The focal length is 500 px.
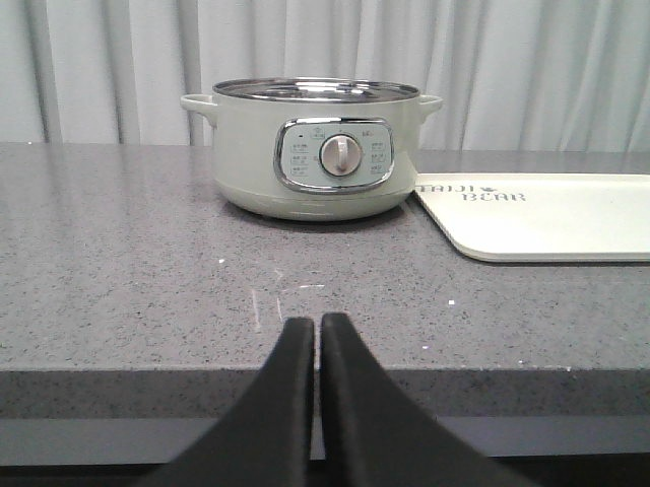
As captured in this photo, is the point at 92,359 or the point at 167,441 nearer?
the point at 92,359

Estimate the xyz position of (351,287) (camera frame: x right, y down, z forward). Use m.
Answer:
(0.032, 0.054, 0.415)

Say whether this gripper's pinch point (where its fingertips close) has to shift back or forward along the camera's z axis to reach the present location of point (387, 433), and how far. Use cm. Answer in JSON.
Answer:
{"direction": "back", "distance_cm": 5.0}

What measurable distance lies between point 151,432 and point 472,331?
0.230 metres

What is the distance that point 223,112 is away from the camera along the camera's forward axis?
0.525 meters

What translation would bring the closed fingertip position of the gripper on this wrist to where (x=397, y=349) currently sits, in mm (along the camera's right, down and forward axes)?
(56, 55, 216)

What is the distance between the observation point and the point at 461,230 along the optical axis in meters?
0.523

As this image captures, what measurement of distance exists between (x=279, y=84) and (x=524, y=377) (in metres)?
0.490

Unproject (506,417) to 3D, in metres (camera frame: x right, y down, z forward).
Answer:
(0.132, 0.133, 0.346)

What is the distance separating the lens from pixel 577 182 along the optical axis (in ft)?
2.320

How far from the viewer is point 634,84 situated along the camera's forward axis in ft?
2.992

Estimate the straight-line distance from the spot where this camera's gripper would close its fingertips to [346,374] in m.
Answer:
0.033

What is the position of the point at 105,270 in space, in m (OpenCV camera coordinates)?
(-0.179, 0.041, 0.435)

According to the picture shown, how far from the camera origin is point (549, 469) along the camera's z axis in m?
0.367

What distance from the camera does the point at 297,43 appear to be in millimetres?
850

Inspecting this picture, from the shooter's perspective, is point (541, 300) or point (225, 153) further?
point (225, 153)

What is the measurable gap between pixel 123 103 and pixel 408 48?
516 mm

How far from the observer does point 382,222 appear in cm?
55.7

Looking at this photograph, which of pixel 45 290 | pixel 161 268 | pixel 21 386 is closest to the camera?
pixel 21 386

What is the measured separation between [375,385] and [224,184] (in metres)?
0.481

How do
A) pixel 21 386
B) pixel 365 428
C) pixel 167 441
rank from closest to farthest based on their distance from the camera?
pixel 365 428 < pixel 21 386 < pixel 167 441

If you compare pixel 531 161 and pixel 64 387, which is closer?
pixel 64 387

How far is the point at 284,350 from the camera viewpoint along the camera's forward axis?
0.097m

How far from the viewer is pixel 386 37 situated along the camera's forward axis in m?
0.872

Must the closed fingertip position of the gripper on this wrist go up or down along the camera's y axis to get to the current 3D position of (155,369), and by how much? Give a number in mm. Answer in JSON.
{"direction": "down", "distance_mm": 62}

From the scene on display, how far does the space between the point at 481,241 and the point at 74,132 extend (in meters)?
0.743

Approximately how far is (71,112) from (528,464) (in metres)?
0.866
